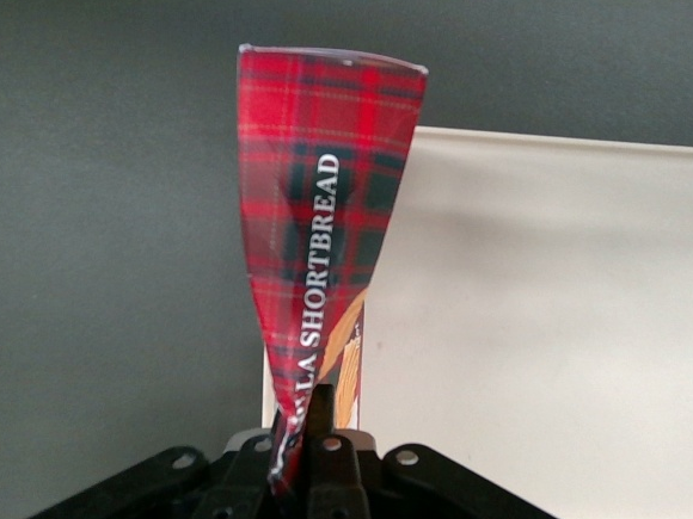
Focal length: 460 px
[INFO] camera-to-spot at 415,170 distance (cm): 26.7
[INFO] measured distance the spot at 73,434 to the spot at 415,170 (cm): 26.0
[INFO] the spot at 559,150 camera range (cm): 27.3
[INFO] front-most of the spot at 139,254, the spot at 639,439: spot at 139,254
